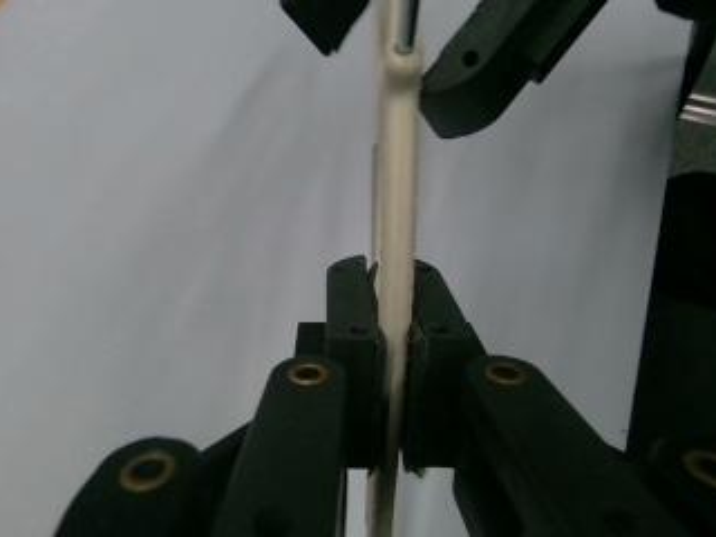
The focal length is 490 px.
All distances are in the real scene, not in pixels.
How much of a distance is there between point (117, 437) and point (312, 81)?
235mm

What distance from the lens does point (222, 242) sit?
0.848ft

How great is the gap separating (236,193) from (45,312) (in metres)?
0.118

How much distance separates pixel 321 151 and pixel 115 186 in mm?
125

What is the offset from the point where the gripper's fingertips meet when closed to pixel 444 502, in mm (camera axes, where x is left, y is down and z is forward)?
(-32, 86, 82)

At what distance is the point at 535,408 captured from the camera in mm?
67

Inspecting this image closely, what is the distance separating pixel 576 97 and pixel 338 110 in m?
0.141

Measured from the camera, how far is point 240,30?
1.121 feet

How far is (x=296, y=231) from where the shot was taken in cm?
26.0

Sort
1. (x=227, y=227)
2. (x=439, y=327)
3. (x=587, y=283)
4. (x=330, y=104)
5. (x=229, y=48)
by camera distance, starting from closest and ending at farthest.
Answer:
(x=439, y=327), (x=587, y=283), (x=227, y=227), (x=330, y=104), (x=229, y=48)

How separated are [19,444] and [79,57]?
10.65 inches

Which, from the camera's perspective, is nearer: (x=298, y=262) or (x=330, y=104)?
(x=298, y=262)

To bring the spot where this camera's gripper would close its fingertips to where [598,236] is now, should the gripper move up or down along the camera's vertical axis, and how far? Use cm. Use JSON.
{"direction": "up", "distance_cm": 2.4}

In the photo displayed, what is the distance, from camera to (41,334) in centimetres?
23.7

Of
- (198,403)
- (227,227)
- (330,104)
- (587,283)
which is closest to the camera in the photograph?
(198,403)

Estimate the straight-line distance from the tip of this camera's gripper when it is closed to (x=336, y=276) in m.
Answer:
0.014

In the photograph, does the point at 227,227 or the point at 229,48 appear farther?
the point at 229,48

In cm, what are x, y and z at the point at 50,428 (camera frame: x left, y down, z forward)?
(14.3, 7.4, 21.5)

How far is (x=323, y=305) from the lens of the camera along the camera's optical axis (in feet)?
0.786

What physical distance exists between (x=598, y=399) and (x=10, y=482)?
26.0 cm

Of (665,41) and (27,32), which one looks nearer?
(665,41)

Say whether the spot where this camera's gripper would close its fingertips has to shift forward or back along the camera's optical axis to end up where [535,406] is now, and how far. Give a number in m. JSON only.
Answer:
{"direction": "back", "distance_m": 0.047}

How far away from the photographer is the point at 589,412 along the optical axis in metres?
0.211

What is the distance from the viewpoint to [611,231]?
0.824 ft

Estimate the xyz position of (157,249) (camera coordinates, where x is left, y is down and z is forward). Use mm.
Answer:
(109, -10, 258)

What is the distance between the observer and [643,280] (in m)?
0.238

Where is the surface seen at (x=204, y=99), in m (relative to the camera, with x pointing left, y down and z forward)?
(0.100, -0.111, 0.311)
